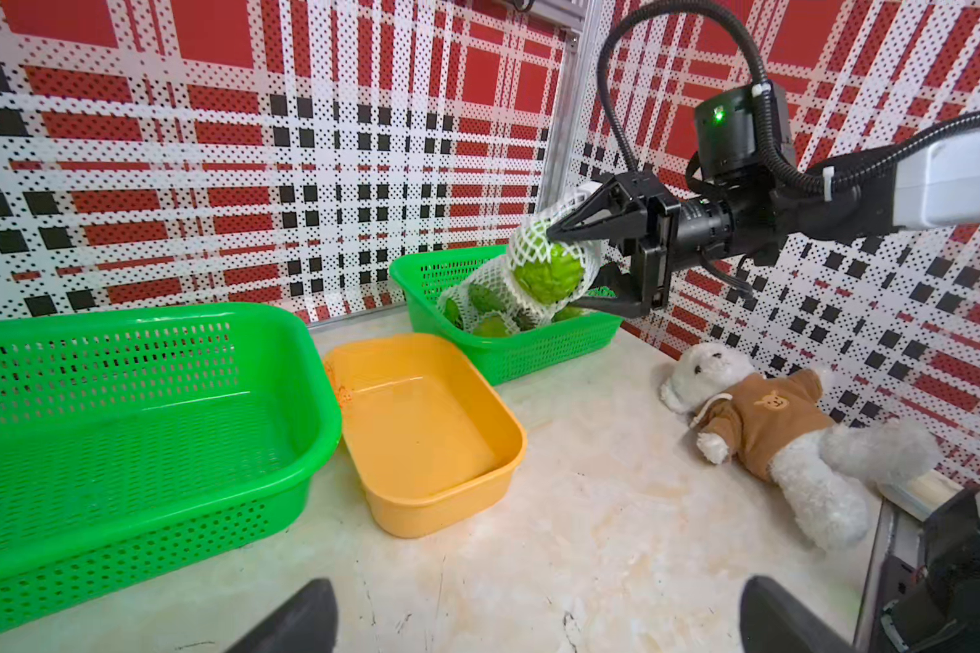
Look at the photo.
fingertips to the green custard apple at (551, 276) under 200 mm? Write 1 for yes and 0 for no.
0
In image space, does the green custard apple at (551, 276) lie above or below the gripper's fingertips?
above
